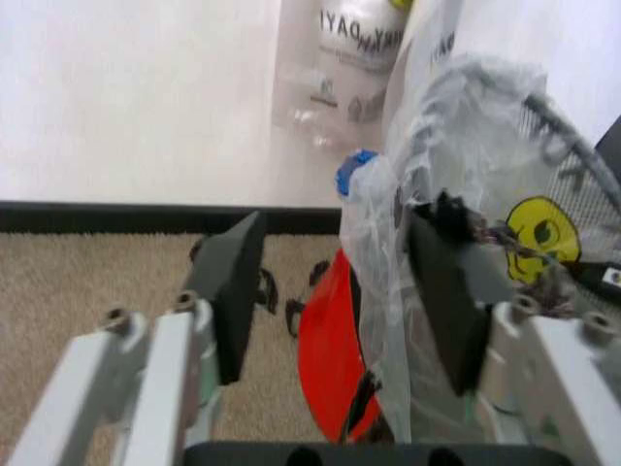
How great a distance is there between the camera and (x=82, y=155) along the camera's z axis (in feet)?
1.468

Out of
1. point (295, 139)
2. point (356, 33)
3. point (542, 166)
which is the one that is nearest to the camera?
point (542, 166)

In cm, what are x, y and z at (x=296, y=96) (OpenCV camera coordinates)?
(-1.6, -14.0, 42.3)

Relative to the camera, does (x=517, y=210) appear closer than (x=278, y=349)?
Yes

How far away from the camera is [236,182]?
521 mm

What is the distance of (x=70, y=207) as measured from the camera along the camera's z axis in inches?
19.41

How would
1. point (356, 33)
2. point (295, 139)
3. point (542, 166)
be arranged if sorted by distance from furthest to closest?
point (295, 139), point (356, 33), point (542, 166)

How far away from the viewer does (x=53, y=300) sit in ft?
1.506

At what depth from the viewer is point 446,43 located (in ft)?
1.372

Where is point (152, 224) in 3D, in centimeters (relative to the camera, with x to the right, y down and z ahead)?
(-26.8, -1.3, 53.9)

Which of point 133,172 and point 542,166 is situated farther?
point 133,172

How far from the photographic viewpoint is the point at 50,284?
1.545ft

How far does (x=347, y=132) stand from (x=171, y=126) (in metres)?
0.252

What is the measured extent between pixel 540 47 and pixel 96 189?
702mm

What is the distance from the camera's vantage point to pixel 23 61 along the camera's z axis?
36.7 centimetres

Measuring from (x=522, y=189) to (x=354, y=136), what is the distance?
0.228 m

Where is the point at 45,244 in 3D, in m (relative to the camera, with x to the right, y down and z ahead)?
(-0.425, 0.011, 0.502)

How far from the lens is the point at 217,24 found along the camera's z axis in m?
0.379

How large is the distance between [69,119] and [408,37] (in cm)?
43.8

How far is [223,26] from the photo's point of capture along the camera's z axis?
381 mm

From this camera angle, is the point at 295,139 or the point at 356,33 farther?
the point at 295,139

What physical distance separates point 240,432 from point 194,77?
358mm

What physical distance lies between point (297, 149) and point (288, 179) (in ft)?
0.161
